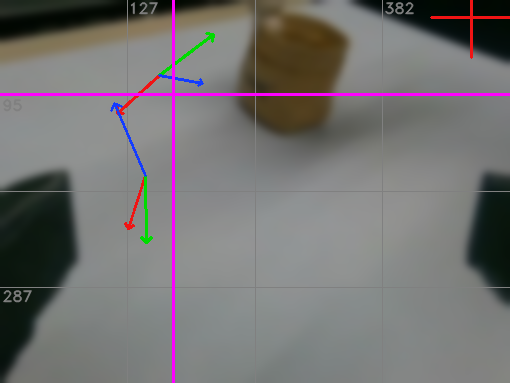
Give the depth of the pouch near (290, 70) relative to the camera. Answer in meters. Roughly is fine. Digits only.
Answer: 0.31
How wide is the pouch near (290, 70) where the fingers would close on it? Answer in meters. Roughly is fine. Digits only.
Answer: 0.08
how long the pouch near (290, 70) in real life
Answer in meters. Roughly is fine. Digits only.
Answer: 0.11
